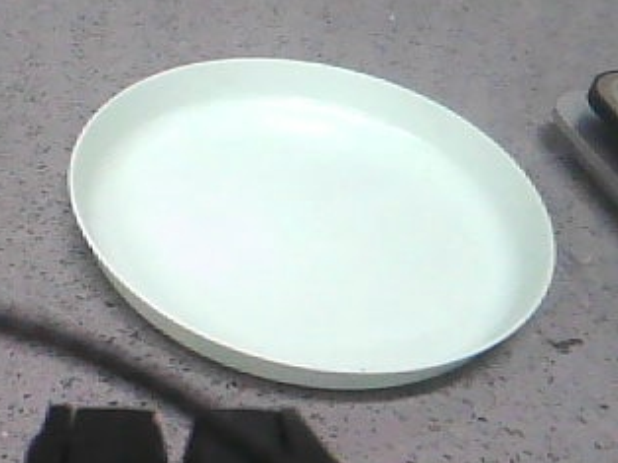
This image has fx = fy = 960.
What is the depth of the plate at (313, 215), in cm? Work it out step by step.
True span ≈ 17.8 cm
Edges: (68, 176), (551, 273)
Span in the image = √((551 - 68)² + (273 - 176)²) = 493 px
Depth = focal length · true span / span in the image = 960 · 17.8 / 493 = 34.7 cm
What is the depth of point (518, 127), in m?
0.454
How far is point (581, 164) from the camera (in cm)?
43.4
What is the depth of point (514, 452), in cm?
31.0
